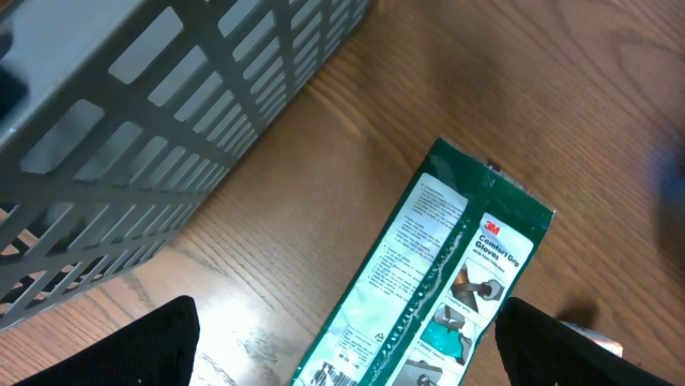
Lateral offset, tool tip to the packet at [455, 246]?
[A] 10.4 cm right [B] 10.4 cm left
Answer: [A] 10.4 cm right
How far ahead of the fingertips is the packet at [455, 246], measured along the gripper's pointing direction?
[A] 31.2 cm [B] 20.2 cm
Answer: [B] 20.2 cm
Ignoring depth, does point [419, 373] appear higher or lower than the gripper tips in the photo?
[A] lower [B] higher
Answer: [A] lower
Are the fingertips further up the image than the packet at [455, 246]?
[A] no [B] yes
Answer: [A] no
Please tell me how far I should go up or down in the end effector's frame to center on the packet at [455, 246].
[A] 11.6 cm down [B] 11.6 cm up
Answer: [A] 11.6 cm down
